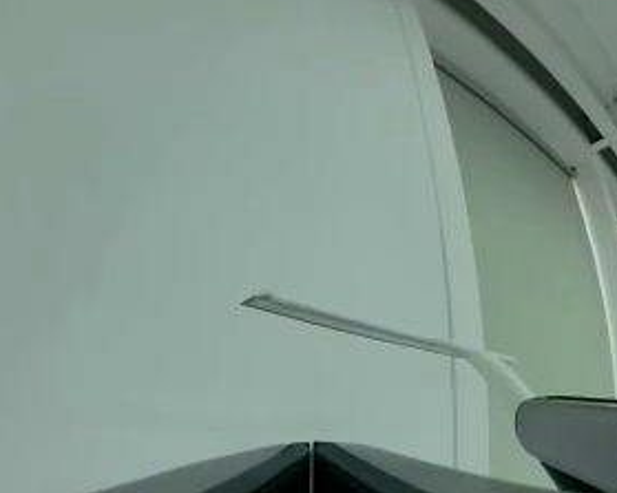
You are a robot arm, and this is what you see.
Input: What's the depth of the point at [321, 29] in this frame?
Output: Its depth is about 66.3 cm.
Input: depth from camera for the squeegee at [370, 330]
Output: The camera is 44.4 cm from the squeegee at [370, 330].
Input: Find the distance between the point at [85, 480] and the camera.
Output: I'd estimate 23.6 cm.
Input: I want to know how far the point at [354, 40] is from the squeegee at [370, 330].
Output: Looks like 64.5 cm.
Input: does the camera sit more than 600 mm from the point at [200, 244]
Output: No
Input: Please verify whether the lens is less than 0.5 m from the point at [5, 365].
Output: Yes
